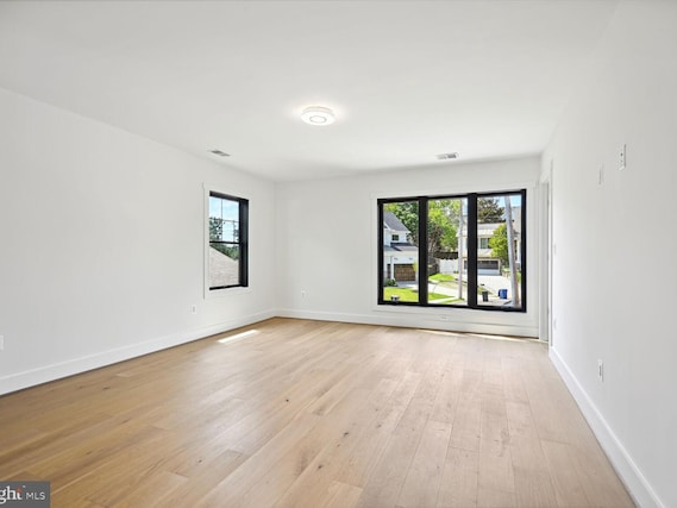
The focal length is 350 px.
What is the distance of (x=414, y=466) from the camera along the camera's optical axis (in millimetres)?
1898

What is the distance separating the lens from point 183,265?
4.68 metres

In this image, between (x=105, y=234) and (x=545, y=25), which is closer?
(x=545, y=25)

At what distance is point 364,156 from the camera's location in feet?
16.0

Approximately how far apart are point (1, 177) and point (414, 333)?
15.7 feet

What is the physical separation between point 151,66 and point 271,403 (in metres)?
2.64

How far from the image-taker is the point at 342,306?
239 inches

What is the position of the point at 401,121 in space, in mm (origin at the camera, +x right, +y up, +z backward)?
(644, 1342, -3586)

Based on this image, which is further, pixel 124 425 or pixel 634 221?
pixel 124 425

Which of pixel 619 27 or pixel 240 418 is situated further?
pixel 240 418

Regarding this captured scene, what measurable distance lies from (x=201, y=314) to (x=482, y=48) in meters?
4.46

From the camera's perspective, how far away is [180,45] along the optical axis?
2322mm

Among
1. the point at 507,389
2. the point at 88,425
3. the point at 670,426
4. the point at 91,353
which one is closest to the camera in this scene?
the point at 670,426

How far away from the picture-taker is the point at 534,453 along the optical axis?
2001mm

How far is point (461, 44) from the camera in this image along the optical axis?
7.42 ft

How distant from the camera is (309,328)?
5503 millimetres

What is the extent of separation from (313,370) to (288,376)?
28cm

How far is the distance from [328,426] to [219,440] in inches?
27.1

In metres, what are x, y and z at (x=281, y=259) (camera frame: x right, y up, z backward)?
(-1.05, -0.11, -6.59)

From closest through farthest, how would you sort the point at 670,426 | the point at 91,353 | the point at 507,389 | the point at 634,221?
1. the point at 670,426
2. the point at 634,221
3. the point at 507,389
4. the point at 91,353

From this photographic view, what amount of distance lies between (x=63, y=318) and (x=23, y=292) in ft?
1.37

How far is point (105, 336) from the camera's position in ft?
12.3

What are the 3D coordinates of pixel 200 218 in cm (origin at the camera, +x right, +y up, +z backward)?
(-190, 49, -494)
